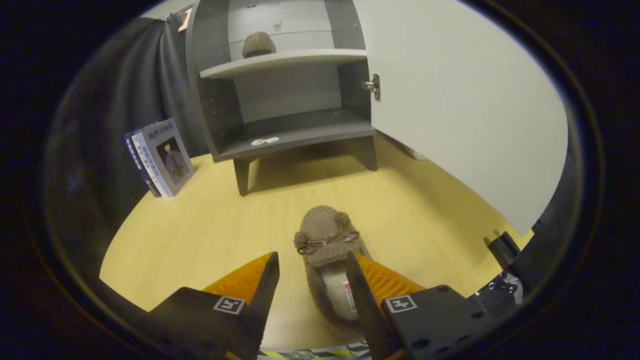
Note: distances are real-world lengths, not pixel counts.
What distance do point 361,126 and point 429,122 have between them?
200 millimetres

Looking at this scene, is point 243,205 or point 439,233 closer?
point 439,233

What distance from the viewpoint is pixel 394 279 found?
3.64 inches

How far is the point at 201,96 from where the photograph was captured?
25.2cm

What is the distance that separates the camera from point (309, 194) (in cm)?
38.9

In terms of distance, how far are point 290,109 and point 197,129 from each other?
46.9cm

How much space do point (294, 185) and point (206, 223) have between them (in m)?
0.22

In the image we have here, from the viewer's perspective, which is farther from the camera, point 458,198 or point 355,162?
point 355,162

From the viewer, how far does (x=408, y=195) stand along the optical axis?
1.176ft

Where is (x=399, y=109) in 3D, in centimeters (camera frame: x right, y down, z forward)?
(12.8, -13.1, 25.7)

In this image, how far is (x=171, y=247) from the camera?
0.26 m

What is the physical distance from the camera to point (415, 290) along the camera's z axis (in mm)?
75

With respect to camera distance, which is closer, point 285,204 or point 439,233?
point 439,233

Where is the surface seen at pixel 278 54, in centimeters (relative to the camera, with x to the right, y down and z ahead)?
(-7.2, -25.4, 24.2)

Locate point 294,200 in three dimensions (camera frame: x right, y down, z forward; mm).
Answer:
(-54, 50, 375)

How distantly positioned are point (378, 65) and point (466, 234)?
0.39 metres

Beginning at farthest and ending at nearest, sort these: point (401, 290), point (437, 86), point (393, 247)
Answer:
point (393, 247)
point (437, 86)
point (401, 290)

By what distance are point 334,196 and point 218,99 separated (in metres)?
0.36

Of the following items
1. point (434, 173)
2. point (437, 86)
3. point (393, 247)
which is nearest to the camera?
point (437, 86)

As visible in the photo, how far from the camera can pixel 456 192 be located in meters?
0.35

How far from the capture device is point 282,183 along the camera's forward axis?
435 millimetres

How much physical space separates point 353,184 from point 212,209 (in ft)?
1.10

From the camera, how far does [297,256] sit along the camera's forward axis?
0.26 metres
